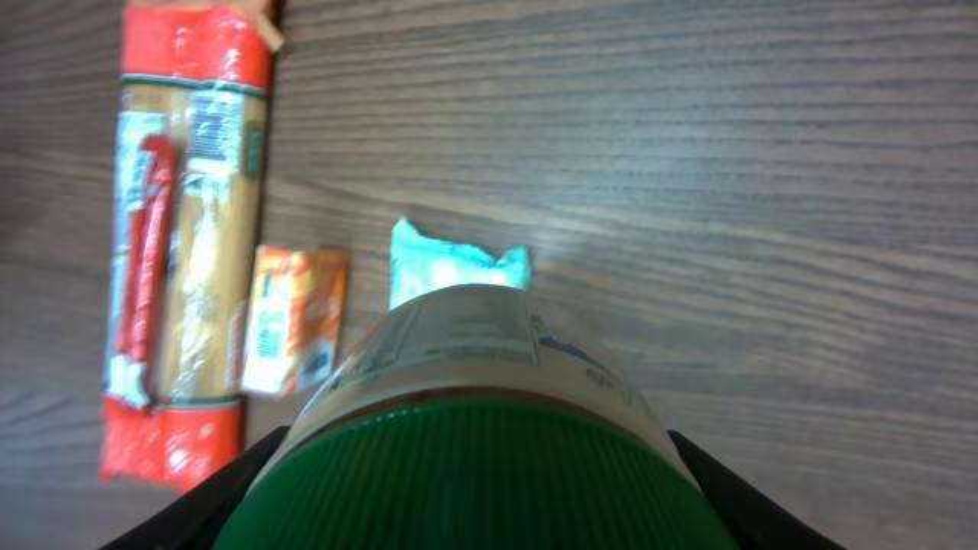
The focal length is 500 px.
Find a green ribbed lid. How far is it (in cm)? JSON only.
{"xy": [446, 474], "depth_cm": 5.7}
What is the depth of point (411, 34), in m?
0.278
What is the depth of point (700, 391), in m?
0.254
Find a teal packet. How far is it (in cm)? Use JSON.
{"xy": [436, 265], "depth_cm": 25.2}
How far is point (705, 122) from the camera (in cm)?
24.9
